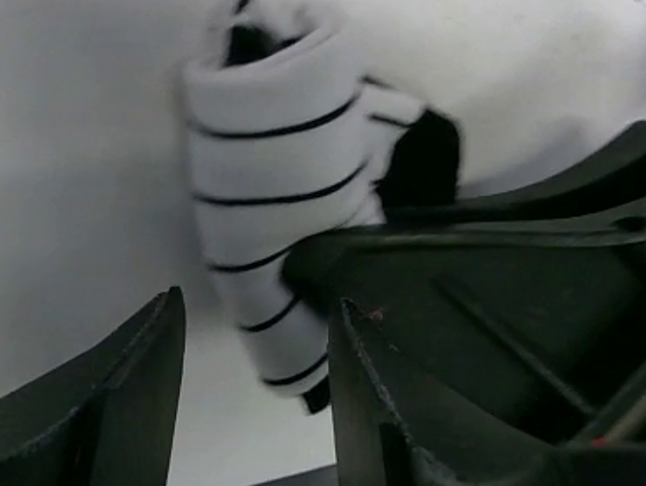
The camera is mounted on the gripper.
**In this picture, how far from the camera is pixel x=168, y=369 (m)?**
Pixel x=168, y=369 sits about 0.12 m away.

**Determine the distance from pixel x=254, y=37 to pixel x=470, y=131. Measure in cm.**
approx 9 cm

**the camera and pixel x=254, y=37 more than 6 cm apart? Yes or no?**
yes

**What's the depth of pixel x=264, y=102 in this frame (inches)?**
5 in, roughly.

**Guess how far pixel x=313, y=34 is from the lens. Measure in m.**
Approximately 0.14 m.

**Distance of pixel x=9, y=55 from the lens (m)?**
Estimated at 0.13 m.

